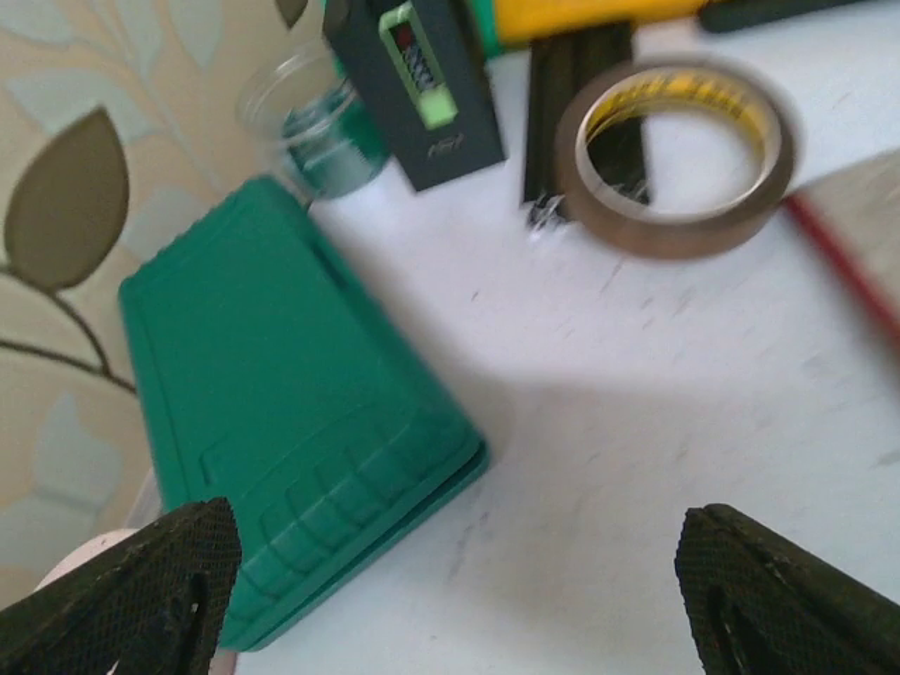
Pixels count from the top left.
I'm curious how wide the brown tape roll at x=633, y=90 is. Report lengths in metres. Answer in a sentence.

Width-wise, the brown tape roll at x=633, y=90 comes in at 0.09 metres.

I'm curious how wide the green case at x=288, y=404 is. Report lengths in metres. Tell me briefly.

Width-wise, the green case at x=288, y=404 comes in at 0.11 metres.

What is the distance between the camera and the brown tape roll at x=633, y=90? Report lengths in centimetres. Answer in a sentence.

The camera is separated from the brown tape roll at x=633, y=90 by 26 centimetres.

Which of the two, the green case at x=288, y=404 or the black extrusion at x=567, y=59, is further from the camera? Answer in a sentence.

Between the black extrusion at x=567, y=59 and the green case at x=288, y=404, the one that lies farther from the camera is the black extrusion.

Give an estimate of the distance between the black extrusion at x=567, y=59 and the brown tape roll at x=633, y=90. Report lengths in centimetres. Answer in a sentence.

The real-world distance between the black extrusion at x=567, y=59 and the brown tape roll at x=633, y=90 is approximately 7 centimetres.

